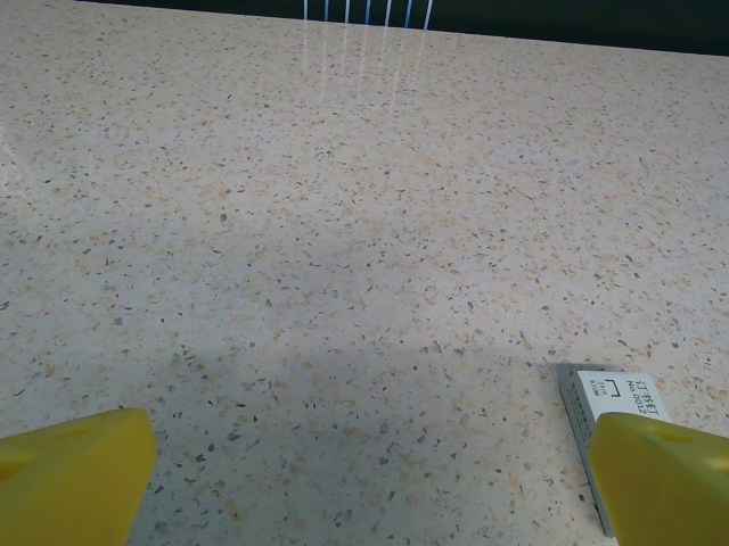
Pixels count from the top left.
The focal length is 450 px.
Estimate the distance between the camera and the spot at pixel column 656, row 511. 2.9 inches.
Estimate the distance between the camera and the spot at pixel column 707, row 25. 17.1 inches.
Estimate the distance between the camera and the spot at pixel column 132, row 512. 3.4 inches.
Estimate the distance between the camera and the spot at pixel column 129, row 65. 12.0 inches.
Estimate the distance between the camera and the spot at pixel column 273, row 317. 7.4 inches.
